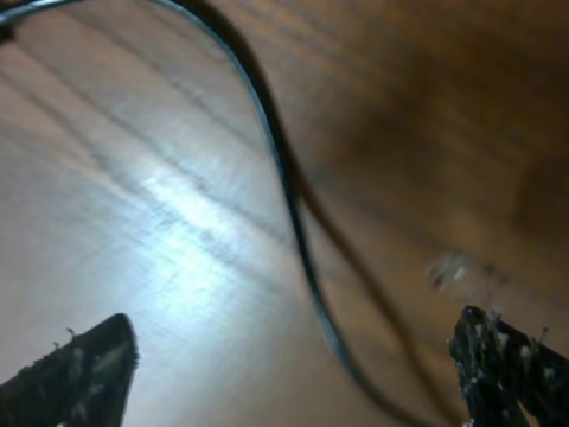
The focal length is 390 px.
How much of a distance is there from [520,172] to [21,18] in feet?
0.57

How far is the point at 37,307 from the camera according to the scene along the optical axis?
0.18 meters

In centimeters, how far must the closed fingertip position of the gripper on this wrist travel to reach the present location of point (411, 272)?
6.4

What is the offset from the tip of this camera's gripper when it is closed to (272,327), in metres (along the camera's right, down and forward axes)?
(-0.004, 0.013, 0.063)

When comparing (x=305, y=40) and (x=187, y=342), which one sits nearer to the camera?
(x=305, y=40)

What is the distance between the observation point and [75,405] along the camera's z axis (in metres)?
0.08

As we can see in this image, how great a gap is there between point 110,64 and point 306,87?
0.07m

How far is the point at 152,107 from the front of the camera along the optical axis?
135 millimetres

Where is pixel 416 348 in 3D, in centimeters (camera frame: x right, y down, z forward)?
(5.1, 5.2, 14.8)

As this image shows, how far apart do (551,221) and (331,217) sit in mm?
70

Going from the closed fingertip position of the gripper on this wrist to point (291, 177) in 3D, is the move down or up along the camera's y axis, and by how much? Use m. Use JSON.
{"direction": "up", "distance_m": 0.047}

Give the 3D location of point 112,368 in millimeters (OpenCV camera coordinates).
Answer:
(-41, 37, 90)

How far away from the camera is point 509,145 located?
117mm

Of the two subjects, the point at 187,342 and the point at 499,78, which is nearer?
the point at 499,78

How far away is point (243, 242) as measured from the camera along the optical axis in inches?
5.76

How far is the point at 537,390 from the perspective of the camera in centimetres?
6.7

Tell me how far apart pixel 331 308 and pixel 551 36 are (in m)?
0.11

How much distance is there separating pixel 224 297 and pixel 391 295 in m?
0.07

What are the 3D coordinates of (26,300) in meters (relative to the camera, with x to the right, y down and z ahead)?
(-0.123, 0.042, 0.181)

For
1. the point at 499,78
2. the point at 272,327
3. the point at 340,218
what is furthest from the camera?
the point at 272,327

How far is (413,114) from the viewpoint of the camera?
0.390 ft

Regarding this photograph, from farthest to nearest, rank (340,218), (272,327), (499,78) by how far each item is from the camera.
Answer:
(272,327) → (340,218) → (499,78)

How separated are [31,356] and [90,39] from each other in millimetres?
161

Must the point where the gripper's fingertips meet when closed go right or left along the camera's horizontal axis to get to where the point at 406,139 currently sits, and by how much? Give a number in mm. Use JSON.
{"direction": "right", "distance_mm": 40}

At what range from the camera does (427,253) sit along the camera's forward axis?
134 millimetres

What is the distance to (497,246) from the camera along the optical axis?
0.13 m

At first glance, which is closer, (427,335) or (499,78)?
(499,78)
